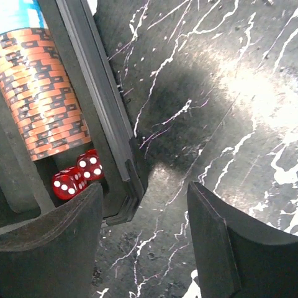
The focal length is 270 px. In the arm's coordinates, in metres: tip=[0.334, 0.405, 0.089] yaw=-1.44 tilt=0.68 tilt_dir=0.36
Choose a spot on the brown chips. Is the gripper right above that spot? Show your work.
Brown chips: pixel (40, 93)
Where the gripper would land: (160, 158)
Gap right in the image ≈ -0.057 m
Gap up in the image ≈ 0.050 m
Image right, in the arm's axes = (cos(yaw), sin(yaw)) = (cos(-1.44), sin(-1.44)) = (0.130, -0.991)
Image up, in the arm's axes = (-sin(yaw), cos(yaw)) = (0.991, 0.130)
Move = gap right * image right + gap up * image up = -0.057 * (0.130, -0.991) + 0.050 * (0.991, 0.130) = (0.042, 0.063) m
Target = tip + move = (0.334, 0.405) + (0.042, 0.063) = (0.376, 0.468) m
Length of the move = sqrt(0.042^2 + 0.063^2) = 0.076 m
Lined up (within 0.02 m)? 0.076 >= 0.02, so no
